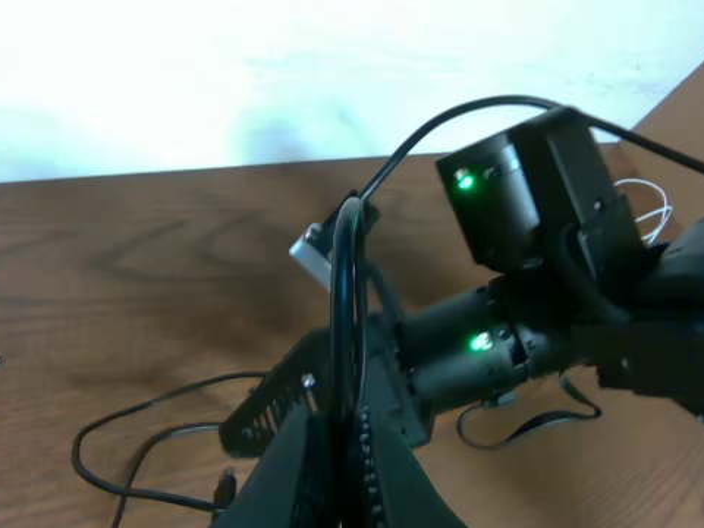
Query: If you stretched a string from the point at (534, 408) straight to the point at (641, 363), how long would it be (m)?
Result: It's about 0.381 m.
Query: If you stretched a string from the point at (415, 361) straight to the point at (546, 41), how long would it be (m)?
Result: It's about 0.510 m.
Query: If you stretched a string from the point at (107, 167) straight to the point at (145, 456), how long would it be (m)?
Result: It's about 0.283 m.
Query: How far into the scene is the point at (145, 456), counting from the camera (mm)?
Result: It's about 368 mm away.
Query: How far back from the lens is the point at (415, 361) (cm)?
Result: It's 22.9 cm away.
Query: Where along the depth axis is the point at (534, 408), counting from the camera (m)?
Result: Somewhere near 0.524 m.
